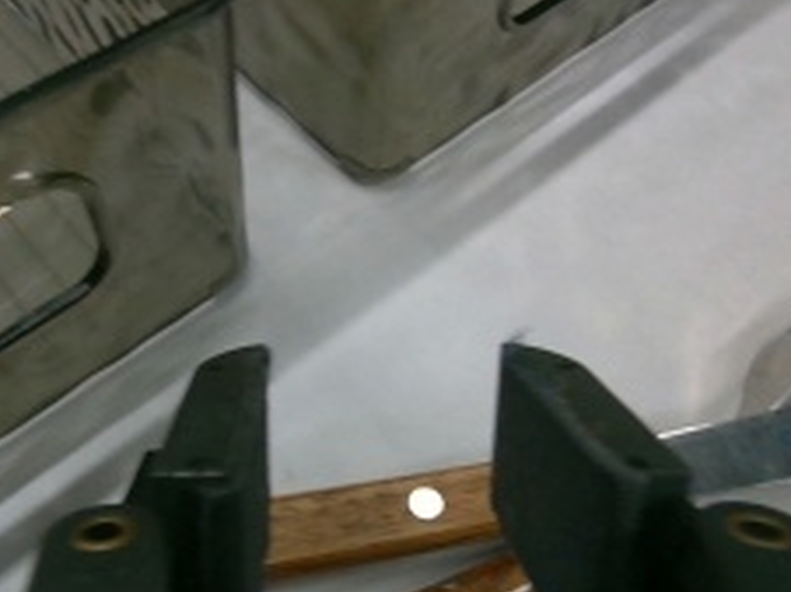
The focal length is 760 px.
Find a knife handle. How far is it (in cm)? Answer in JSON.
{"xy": [369, 520], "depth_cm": 14.1}
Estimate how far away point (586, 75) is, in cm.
21.3
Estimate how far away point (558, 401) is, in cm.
8.3
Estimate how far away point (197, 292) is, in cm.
16.8
